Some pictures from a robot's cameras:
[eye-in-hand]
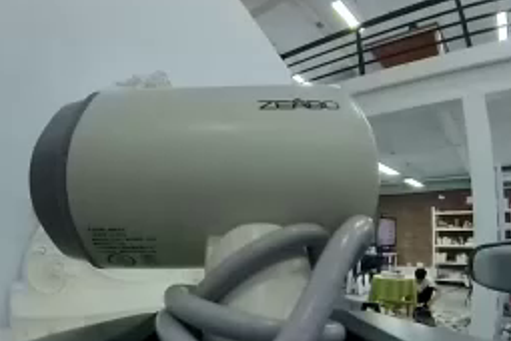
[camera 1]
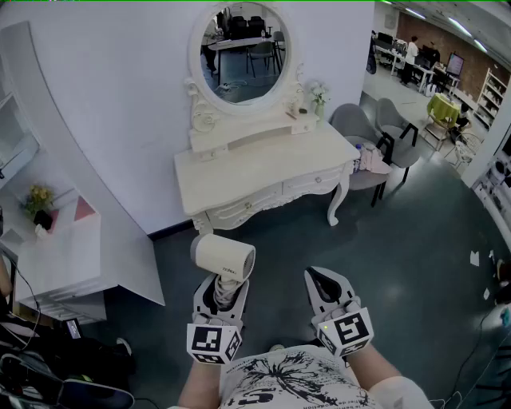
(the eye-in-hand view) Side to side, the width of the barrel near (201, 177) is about 5.7 cm.
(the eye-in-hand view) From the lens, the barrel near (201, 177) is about 9.7 cm away.
